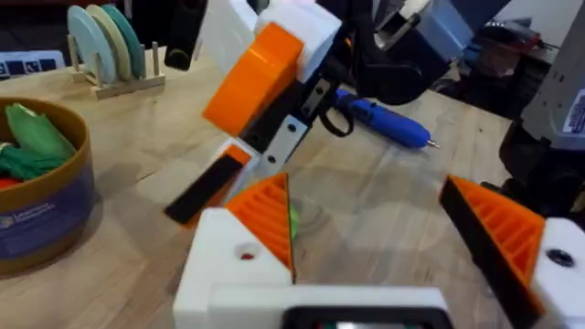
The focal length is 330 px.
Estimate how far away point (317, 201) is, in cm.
43.5
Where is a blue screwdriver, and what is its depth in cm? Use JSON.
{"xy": [388, 123], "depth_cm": 60.3}
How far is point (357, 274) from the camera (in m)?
0.352
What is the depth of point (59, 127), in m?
0.320
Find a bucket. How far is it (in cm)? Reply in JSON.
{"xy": [47, 204], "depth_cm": 25.2}
